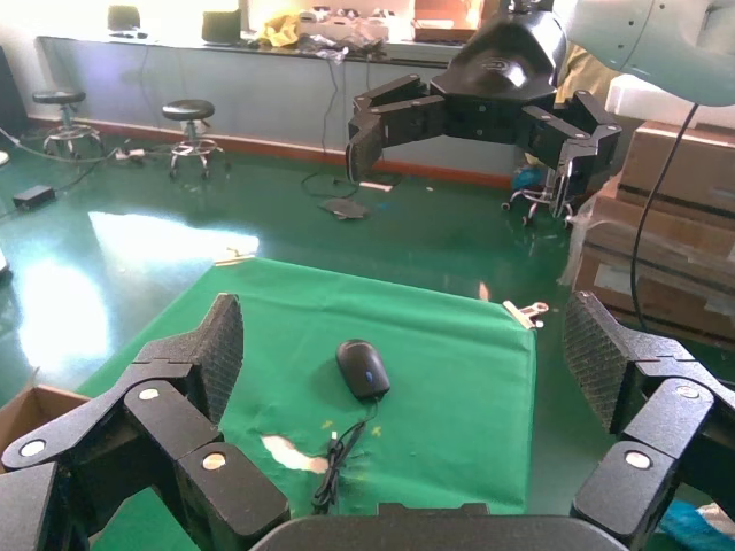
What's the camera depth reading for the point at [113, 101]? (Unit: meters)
3.84
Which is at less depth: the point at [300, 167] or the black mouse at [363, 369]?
black mouse at [363, 369]
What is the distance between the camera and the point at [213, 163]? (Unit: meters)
3.51
